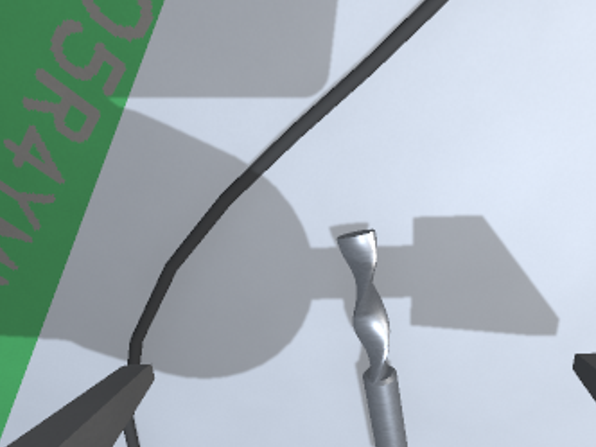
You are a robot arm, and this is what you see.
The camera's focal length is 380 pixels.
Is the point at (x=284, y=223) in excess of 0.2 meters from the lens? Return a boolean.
false
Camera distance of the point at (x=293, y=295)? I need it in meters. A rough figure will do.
0.11 meters
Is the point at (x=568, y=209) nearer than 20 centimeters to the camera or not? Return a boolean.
true
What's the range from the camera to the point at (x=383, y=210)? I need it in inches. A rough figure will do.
4 inches
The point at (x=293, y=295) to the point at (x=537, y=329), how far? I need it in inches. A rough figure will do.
3 inches
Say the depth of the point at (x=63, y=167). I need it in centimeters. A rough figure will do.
11 centimeters
